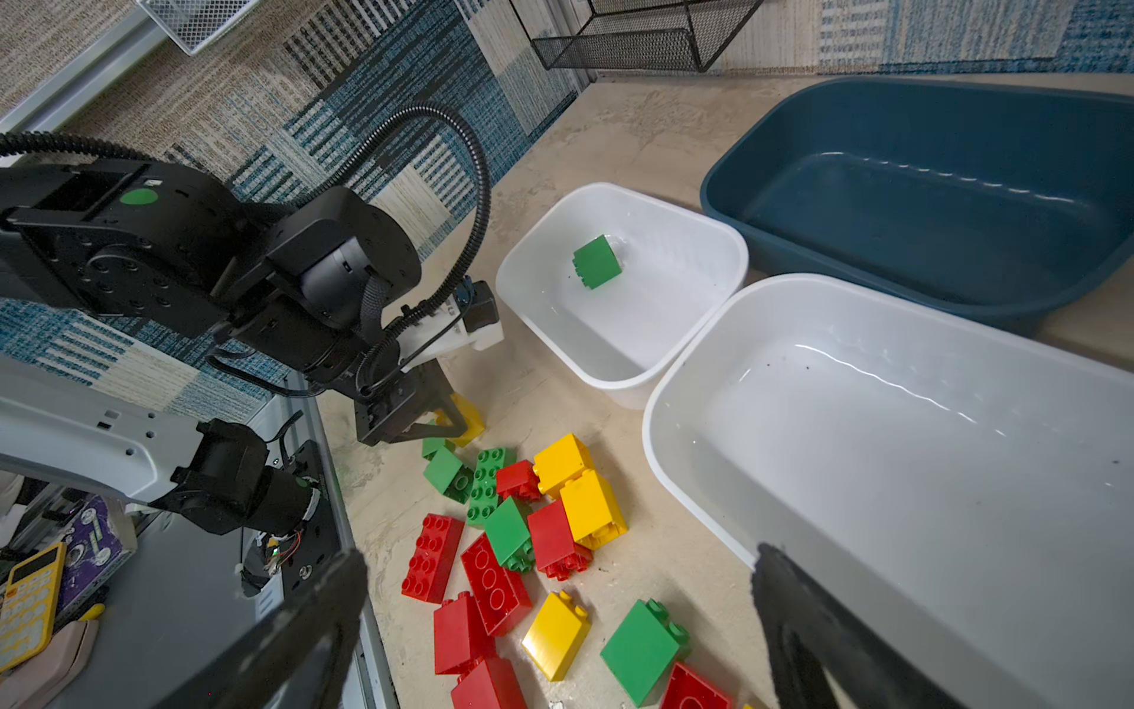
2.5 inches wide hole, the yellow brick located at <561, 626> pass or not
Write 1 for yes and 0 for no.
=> 1
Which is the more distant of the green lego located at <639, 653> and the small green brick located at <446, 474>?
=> small green brick
